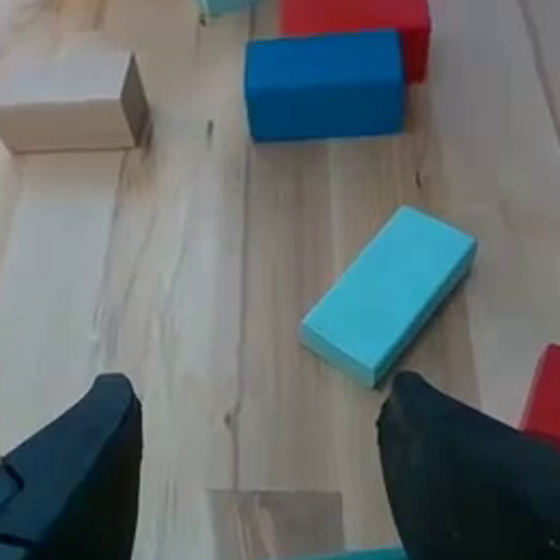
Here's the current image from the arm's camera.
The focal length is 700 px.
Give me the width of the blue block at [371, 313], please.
0.030 m

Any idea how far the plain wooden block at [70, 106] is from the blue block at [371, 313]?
0.148 m

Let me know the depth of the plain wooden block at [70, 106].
0.284 m

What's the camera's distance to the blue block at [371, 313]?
0.223 m

